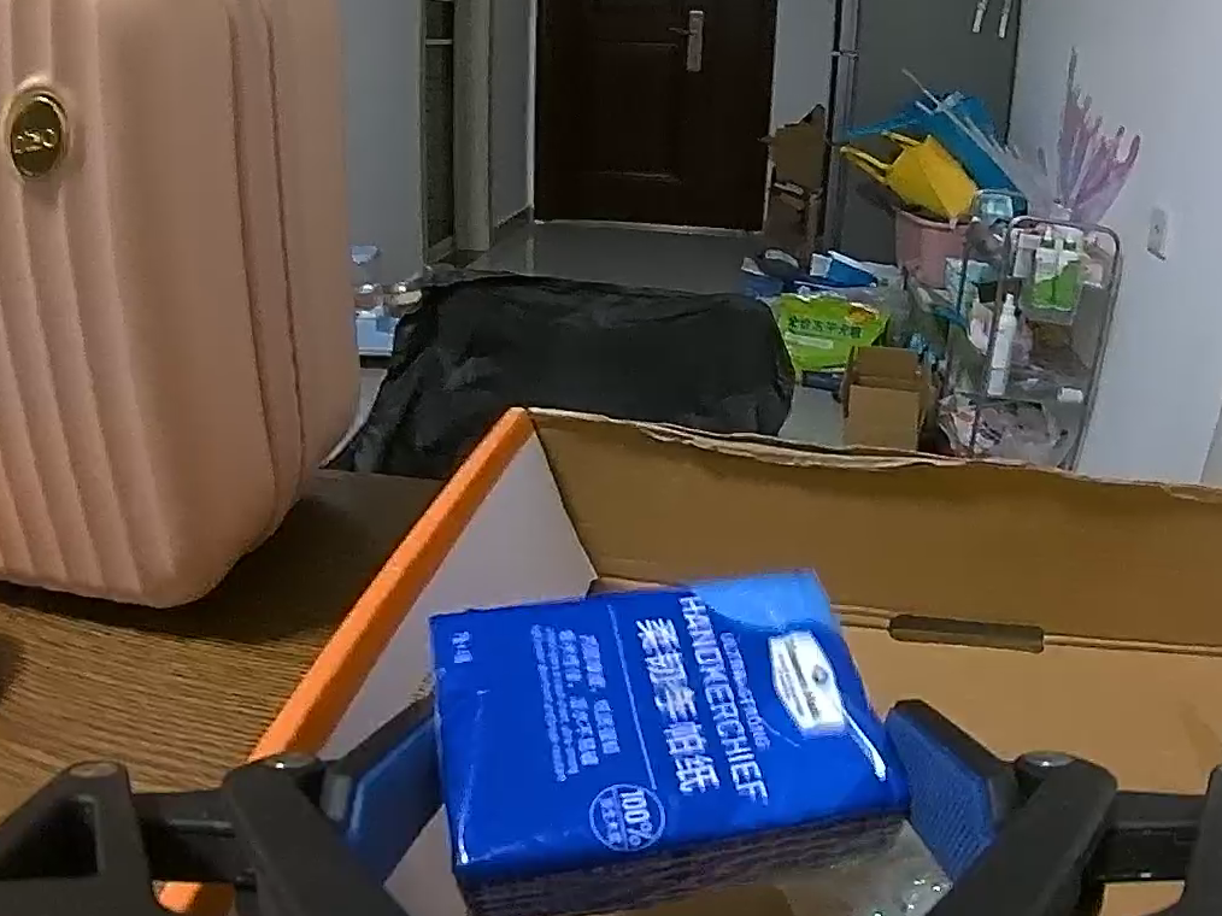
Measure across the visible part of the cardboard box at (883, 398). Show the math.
Actual size ≈ 19.1 cm
Edge pixels: (842, 398), (929, 398)
Size in the image = 929 − 842 = 87 px
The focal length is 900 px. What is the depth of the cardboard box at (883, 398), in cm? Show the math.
Depth = focal length × actual size / size in the image = 900 × 19.1 / 87 = 197.6 cm
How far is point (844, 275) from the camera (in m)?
2.601
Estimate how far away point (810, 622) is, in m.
0.155
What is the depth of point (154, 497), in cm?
25.3
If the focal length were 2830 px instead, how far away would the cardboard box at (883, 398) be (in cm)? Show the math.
Depth = focal length × actual size / size in the image = 2830 × 19.1 / 87 = 621.3 cm
